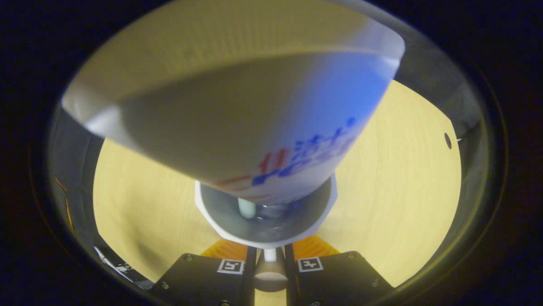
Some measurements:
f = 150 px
Need the closer of the spot at <231, 229> and the spot at <334, 220> to the camera. -> spot at <231, 229>
I need the actual distance from the spot at <334, 220> to the spot at <152, 199>, not the on-screen one. Report lengths in centimetres. Just the number. -> 26.4
Depth of the spot at <195, 248> from the viewer? Report lengths in centimetres. Just the number. -> 13.7
What's the distance from my viewpoint to the spot at <357, 186>? Report lengths in centimetres. Just the number. -> 16.0
